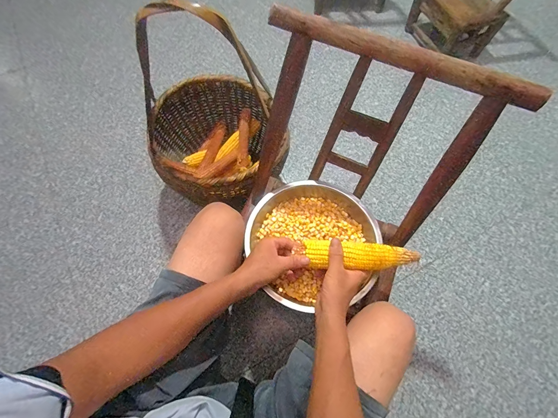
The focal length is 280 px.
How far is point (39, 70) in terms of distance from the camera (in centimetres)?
129.2

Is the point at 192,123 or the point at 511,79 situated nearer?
the point at 511,79

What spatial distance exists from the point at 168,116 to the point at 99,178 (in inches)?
16.27

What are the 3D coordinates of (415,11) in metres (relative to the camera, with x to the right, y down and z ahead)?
(0.603, -0.873, 1.217)

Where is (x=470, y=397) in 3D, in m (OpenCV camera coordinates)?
(0.528, 0.520, 0.761)

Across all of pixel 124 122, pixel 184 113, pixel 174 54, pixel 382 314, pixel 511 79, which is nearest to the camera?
pixel 511 79

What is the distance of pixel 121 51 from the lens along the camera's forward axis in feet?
4.236

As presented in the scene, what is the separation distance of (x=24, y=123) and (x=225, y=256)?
1251mm

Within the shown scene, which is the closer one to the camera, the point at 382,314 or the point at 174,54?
the point at 382,314

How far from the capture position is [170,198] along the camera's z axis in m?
1.012

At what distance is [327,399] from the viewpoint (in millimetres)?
371

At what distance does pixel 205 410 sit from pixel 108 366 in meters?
0.146

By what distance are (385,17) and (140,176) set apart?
53.68 inches

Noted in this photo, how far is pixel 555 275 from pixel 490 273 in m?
0.197

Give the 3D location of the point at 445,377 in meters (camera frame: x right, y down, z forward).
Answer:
(0.473, 0.478, 0.782)

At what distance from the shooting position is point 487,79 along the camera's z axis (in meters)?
0.374

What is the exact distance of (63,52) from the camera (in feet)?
4.320

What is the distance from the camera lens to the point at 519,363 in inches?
31.09

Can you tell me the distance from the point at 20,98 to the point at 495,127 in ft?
6.725

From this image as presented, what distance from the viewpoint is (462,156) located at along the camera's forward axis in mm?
439

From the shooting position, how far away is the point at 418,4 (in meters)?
1.181

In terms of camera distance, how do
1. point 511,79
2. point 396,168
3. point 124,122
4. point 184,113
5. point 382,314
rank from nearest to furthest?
point 511,79 → point 382,314 → point 184,113 → point 396,168 → point 124,122

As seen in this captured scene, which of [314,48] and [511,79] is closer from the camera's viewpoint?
[511,79]
